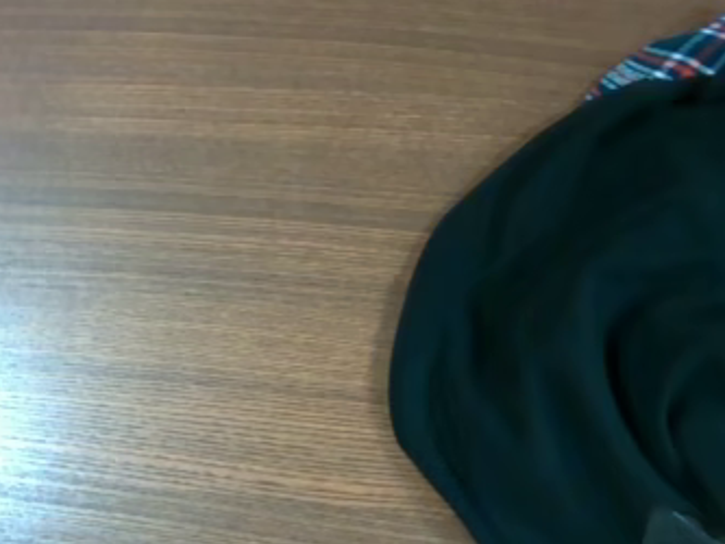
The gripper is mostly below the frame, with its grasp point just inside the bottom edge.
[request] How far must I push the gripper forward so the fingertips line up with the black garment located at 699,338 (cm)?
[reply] Roughly 16.4 centimeters.
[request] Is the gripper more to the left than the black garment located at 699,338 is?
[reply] Yes.
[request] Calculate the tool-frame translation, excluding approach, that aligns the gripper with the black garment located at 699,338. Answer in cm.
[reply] Right 14.5 centimeters / down 6.0 centimeters.
